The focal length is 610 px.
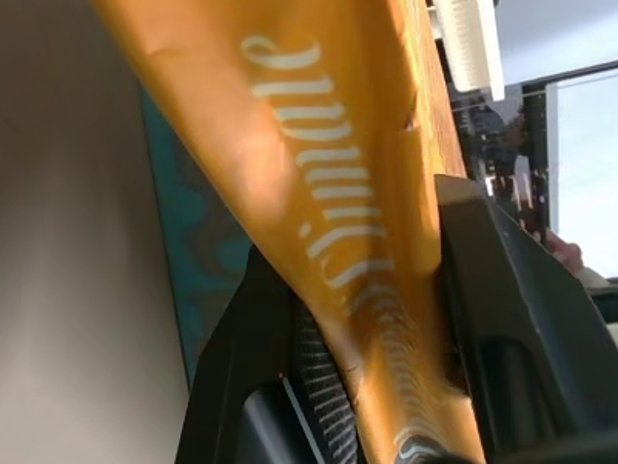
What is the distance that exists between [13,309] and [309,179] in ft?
0.27

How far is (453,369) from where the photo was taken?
0.08 metres

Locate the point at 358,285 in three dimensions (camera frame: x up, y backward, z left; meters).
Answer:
(-0.006, -0.070, -0.006)

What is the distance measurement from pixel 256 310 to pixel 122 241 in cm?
9.3

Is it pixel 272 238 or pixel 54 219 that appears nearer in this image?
pixel 272 238

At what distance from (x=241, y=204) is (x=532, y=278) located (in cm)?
3.2

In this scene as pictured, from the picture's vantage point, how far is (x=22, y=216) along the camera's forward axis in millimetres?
118

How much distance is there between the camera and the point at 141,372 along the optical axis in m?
0.17

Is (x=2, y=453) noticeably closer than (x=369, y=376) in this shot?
No

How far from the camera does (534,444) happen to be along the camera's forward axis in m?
0.07

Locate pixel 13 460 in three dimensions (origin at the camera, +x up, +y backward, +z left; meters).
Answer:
(-0.042, -0.116, 0.055)

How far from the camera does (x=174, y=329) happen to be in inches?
7.46

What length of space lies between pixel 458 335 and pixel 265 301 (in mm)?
23

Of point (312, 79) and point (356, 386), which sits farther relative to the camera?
point (356, 386)

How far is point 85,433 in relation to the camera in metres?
0.14

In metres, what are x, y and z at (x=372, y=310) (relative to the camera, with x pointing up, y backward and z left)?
(-0.009, -0.073, -0.008)

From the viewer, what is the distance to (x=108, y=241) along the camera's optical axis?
15.1cm

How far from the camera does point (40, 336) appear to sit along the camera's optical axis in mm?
124

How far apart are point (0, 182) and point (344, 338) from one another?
0.08m

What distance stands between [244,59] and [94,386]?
11.0 centimetres

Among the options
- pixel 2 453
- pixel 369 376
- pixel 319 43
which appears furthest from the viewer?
pixel 2 453

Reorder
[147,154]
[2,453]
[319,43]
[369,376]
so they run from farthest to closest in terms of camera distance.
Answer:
[147,154], [2,453], [369,376], [319,43]

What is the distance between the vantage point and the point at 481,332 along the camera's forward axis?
0.06m
